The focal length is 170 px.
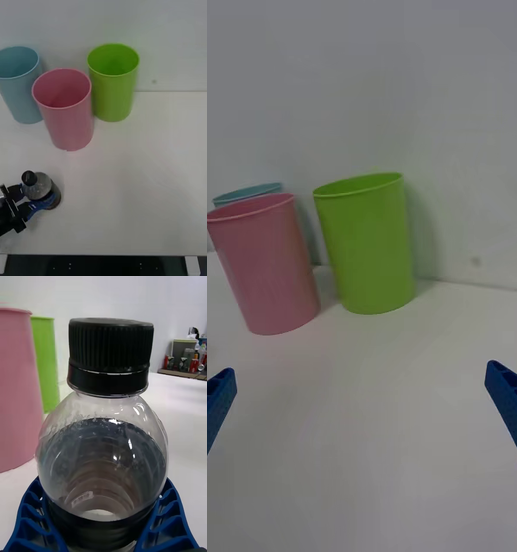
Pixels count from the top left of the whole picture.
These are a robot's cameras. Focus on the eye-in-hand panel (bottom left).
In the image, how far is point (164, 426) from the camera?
389 millimetres

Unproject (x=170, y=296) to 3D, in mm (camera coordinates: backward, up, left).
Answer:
(-1222, 863, -493)

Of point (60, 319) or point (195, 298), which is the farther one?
point (195, 298)

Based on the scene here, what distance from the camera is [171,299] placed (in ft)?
4.09

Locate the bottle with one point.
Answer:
[104,448]

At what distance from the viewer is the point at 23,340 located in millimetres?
225

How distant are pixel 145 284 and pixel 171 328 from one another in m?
0.61

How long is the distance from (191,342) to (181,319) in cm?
25.7

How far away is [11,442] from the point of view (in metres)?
0.25

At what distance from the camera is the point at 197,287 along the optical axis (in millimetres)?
1624

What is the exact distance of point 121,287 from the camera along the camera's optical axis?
77.4 centimetres

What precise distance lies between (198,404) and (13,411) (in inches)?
19.52

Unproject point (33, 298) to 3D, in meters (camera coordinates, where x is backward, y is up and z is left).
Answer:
(-0.487, 0.339, 0.203)

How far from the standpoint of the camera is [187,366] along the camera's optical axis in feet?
4.71

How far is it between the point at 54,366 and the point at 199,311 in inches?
87.53

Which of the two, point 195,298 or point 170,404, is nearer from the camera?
point 170,404

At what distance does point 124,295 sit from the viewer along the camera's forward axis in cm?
81.0

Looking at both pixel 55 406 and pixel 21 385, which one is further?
pixel 55 406
